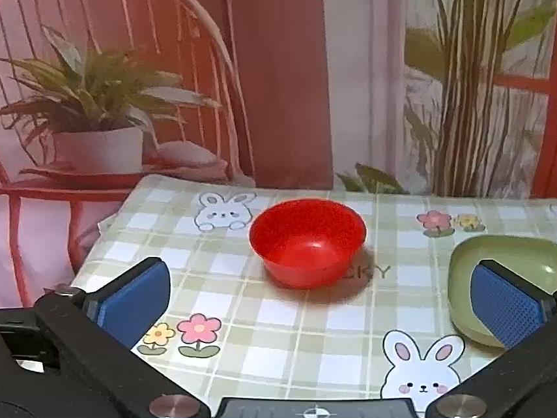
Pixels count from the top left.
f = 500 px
> Which half of the frame is the better place to drop a tool that must not touch the part of the green plate @ (552, 267), left or right?
a: left
b: right
a
> Suppose the green plate @ (552, 267) gets flicked horizontally so it leaves the picture as soon as possible. Does it go left or right?
a: right
b: left
a
